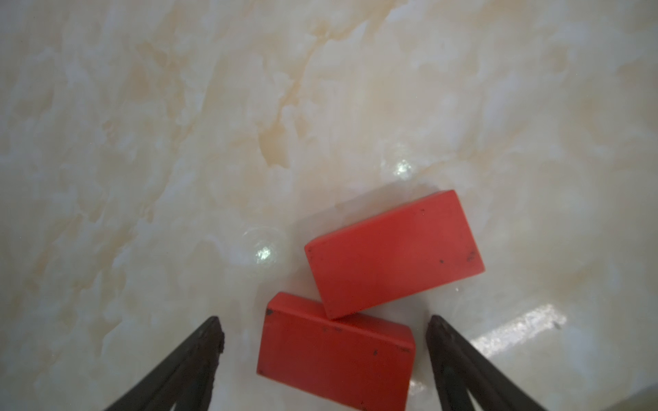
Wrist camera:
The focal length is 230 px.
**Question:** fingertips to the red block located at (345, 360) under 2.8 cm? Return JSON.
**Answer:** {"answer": true}

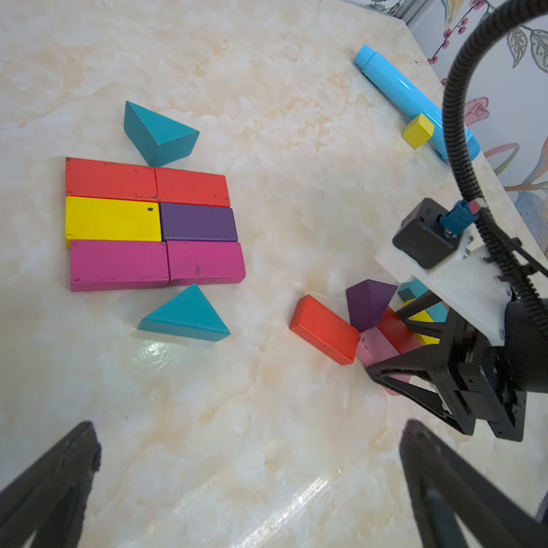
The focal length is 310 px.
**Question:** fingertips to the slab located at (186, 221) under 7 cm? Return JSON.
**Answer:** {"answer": false}

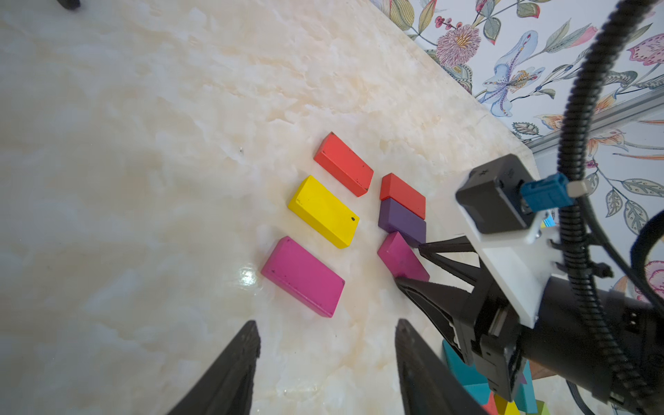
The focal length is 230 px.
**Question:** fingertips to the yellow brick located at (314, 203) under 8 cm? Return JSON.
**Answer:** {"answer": false}

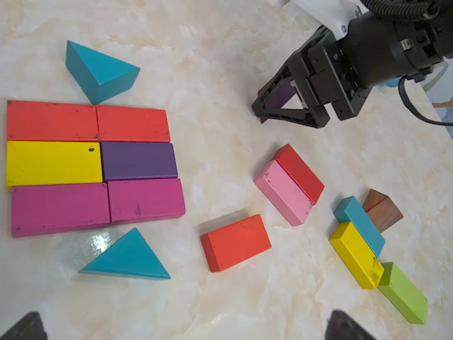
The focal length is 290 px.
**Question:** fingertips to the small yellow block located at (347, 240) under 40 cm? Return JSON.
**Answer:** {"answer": true}

